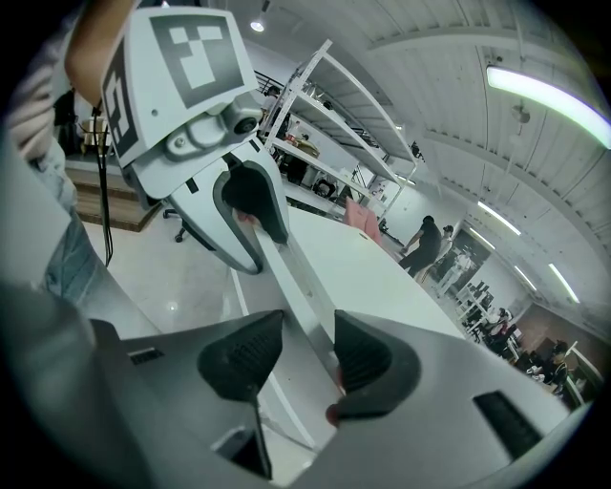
distance camera to the spot at (x=329, y=265) ... 351 mm
distance camera to the spot at (x=280, y=242) ... 169 mm
distance camera to the spot at (x=250, y=164) ... 124 mm
